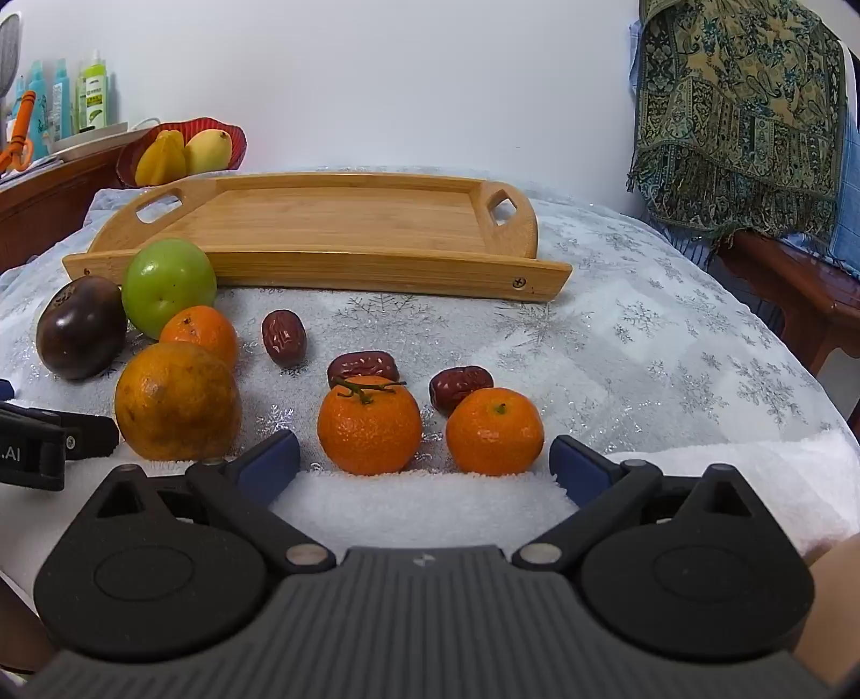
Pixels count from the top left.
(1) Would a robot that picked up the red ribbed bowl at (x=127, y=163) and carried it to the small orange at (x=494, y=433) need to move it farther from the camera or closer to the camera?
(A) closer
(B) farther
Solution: (A)
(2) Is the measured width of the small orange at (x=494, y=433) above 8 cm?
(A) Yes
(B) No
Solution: (B)
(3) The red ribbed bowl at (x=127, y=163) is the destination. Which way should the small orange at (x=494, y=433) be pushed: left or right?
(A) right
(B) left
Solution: (B)
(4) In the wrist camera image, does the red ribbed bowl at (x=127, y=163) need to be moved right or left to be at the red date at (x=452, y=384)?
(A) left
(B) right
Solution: (B)
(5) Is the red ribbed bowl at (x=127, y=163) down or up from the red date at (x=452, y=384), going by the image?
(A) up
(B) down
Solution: (A)
